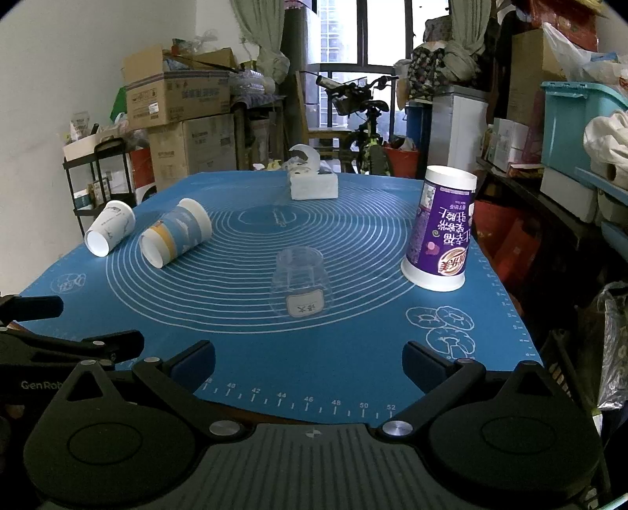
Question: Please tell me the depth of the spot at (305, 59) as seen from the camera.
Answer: About 213.4 cm.

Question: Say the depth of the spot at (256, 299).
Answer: About 28.7 cm.

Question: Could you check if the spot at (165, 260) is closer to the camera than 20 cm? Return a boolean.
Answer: False

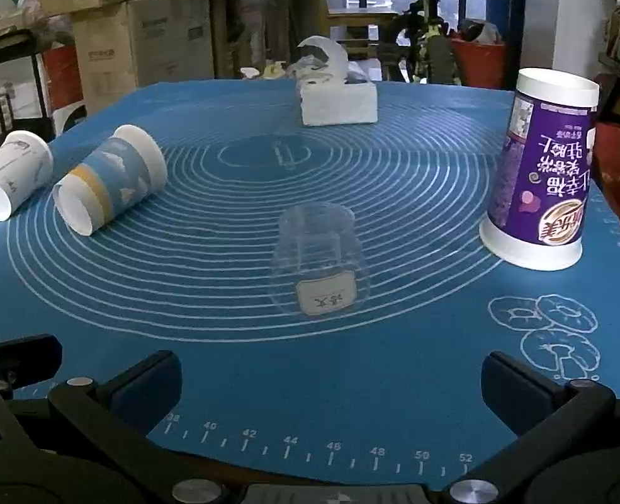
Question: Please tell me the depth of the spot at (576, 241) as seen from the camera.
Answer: About 28.5 cm.

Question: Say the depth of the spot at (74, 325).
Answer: About 26.3 cm.

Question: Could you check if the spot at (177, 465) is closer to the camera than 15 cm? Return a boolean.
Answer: True

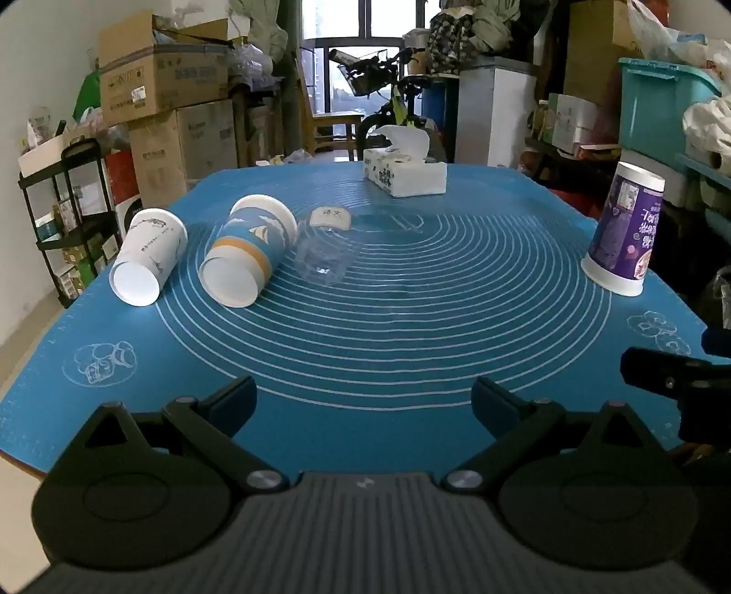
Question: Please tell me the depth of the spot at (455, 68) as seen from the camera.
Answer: About 175.3 cm.

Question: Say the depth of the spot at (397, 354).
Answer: About 21.7 cm.

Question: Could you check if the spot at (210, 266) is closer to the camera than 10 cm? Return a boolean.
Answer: False

